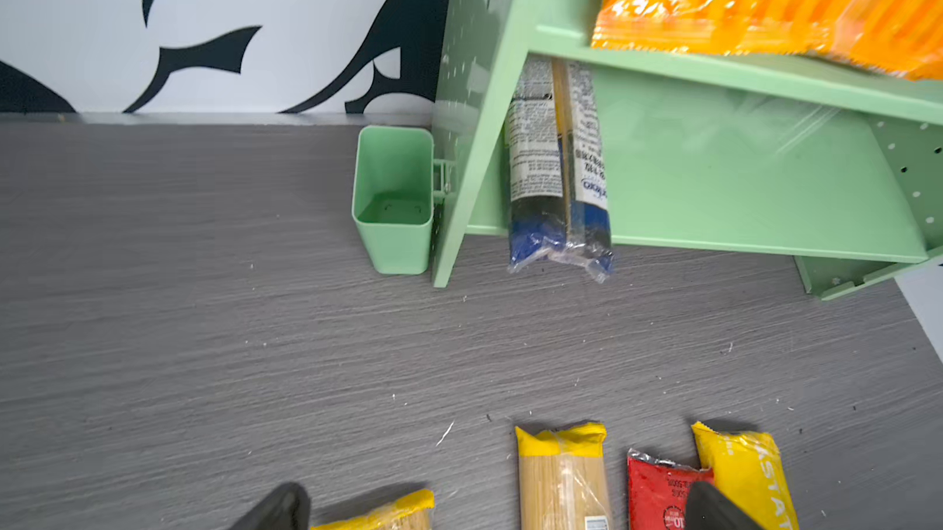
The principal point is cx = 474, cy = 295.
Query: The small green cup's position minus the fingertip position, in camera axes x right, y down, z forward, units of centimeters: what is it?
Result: (-8.1, -16.6, 26.1)
